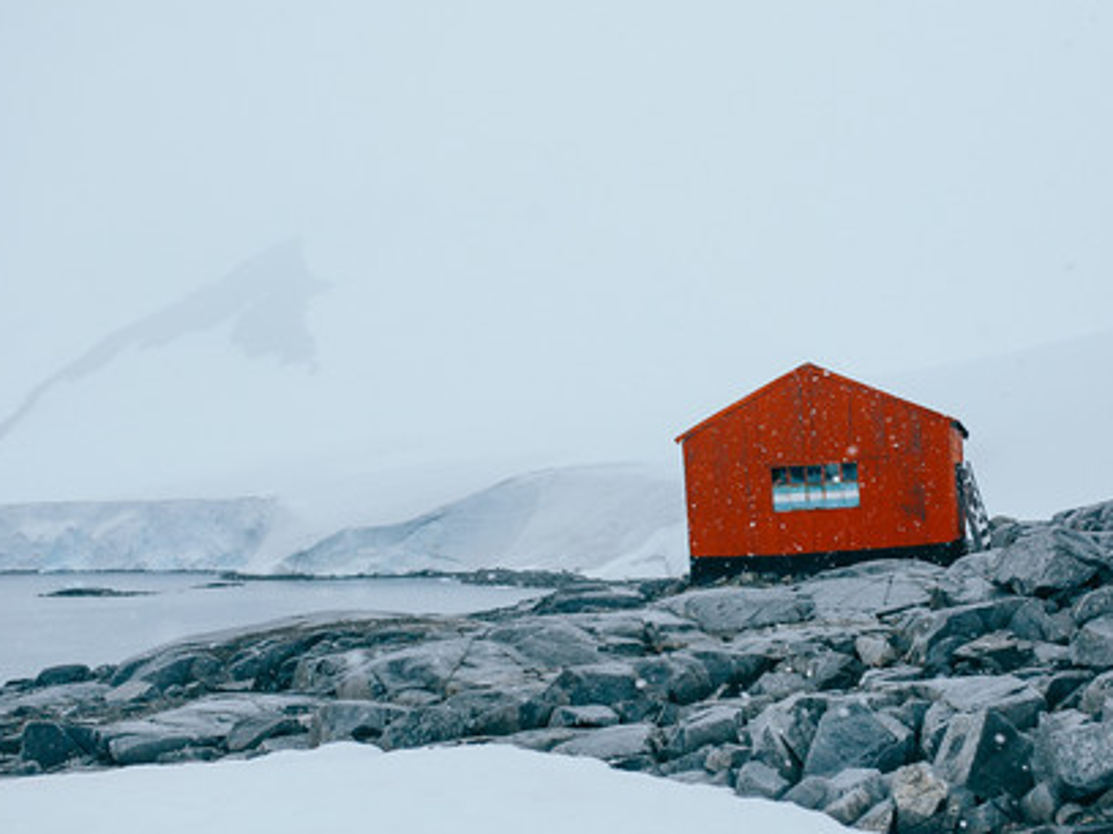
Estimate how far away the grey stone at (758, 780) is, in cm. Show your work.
Edges: (734, 782), (789, 782)
Actual size ≈ 38.5 cm
Size in the image = 789 − 734 = 55 px
Focal length ≈ 1010 px
Distance = focal length × actual size ÷ size in the image = 1010 × 38.5 ÷ 55 = 707.0 cm
